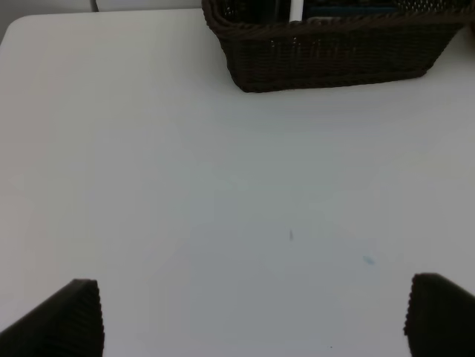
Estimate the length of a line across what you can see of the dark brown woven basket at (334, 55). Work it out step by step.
Physical span ≈ 24.2 cm
Edges: (221, 46), (445, 46)
Span in pixels = 445 - 221 = 224 px
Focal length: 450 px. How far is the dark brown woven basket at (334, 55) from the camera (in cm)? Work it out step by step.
Depth = focal length × physical span / span in pixels = 450 × 24.2 / 224 = 48.6 cm
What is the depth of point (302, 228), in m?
0.425
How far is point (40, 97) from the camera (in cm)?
52.6
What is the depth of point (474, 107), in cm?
51.0
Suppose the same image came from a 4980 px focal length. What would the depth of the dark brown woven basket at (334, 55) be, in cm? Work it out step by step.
Depth = focal length × physical span / span in pixels = 4980 × 24.2 / 224 = 538.0 cm
